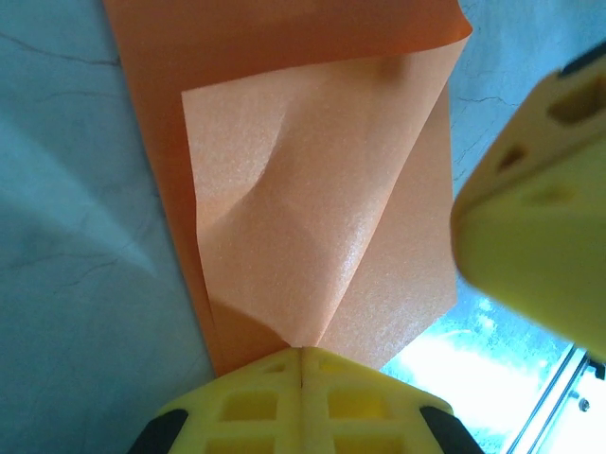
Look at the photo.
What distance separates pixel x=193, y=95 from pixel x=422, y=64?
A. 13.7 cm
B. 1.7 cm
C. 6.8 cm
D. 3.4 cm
C.
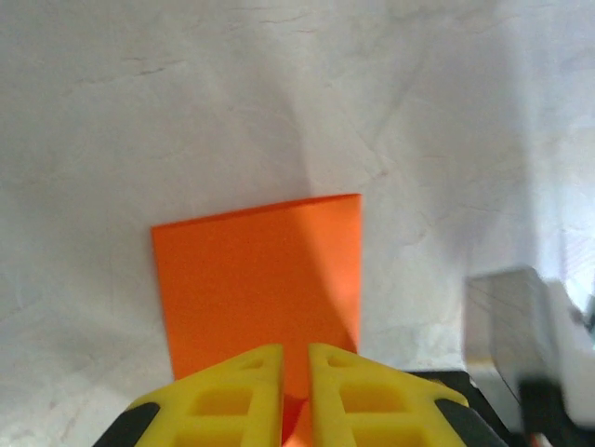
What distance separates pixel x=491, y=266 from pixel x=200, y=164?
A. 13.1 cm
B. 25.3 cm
B.
